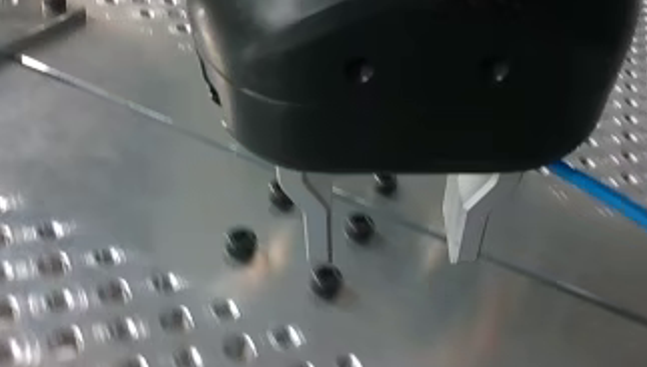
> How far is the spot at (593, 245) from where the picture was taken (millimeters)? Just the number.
233
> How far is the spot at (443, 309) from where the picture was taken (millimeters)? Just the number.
193
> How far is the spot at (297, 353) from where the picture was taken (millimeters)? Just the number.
170
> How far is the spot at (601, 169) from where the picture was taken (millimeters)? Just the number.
277
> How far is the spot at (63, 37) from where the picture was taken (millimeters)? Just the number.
272
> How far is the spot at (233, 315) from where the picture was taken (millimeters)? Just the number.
176
